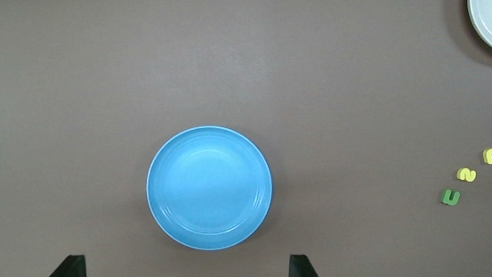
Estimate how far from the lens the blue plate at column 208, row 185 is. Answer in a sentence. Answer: Its depth is about 0.559 metres.
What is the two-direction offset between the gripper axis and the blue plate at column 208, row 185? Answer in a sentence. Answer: Shift 0.007 metres to the right and 0.059 metres down.
